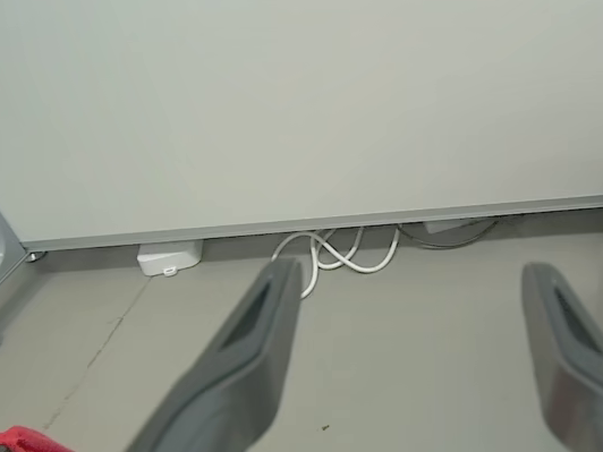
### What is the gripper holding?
Nothing

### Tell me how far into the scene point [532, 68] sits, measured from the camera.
63.1 cm

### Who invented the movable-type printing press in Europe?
Johannes Gutenberg introduced it in the 15th century.

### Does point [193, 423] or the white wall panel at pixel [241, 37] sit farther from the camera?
the white wall panel at pixel [241, 37]

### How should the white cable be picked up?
Grip a loose loop gently and lift slowly, without yanking it.

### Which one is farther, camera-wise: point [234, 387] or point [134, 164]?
point [134, 164]

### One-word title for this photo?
Cables

